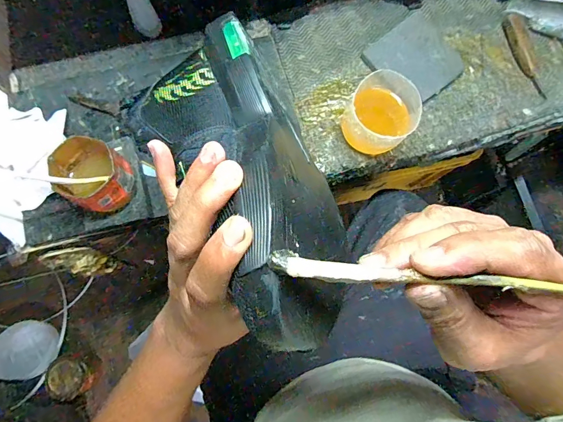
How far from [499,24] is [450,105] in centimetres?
17.0

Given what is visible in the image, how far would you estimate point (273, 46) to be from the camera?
0.554 m

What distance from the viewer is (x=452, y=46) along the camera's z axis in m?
0.547

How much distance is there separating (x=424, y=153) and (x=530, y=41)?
25.5cm

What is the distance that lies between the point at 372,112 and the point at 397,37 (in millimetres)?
140

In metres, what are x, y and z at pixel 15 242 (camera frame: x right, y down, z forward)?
(-0.367, 0.044, 0.482)

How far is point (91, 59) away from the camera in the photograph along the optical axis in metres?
0.557

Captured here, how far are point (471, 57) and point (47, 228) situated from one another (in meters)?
0.683

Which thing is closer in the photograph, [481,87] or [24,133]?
[24,133]

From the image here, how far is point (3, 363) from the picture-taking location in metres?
0.950

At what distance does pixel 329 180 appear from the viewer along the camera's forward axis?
0.519 metres

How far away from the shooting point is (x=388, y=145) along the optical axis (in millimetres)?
475

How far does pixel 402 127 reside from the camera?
19.15 inches

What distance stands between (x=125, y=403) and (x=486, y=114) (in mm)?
588

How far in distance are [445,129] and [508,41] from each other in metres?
0.188

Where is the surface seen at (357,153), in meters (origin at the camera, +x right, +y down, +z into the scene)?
(0.111, -0.084, 0.513)

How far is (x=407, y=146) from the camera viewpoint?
0.523m

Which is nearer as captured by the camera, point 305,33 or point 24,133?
point 24,133

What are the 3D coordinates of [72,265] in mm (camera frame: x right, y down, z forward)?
(-327, 85, 549)

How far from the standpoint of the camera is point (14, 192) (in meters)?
0.480
